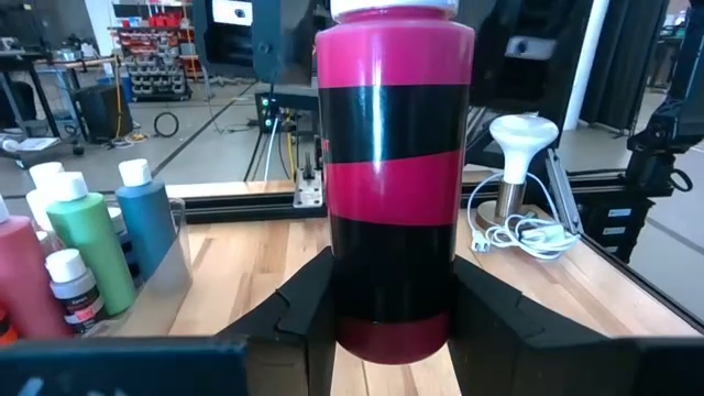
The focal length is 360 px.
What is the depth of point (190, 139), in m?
3.766
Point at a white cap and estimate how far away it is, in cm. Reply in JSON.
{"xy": [135, 172], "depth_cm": 38.5}
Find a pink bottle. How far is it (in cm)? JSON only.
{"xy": [394, 53], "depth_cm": 6.4}
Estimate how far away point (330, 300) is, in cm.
8.2
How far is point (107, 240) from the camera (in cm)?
37.9
